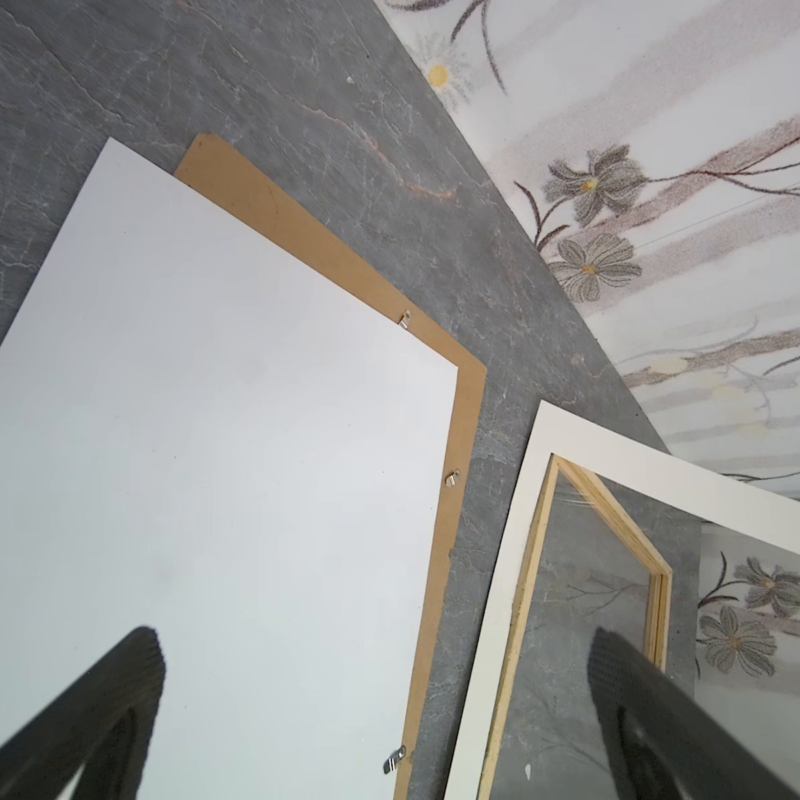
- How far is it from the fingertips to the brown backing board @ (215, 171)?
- 28.3 cm
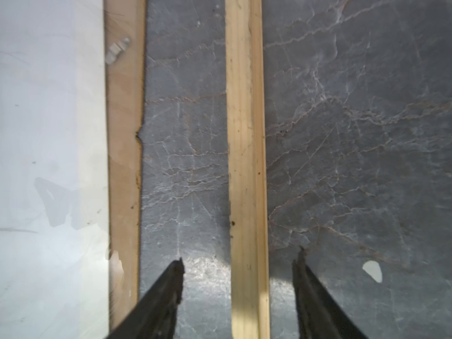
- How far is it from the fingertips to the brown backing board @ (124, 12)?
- 17.7 cm
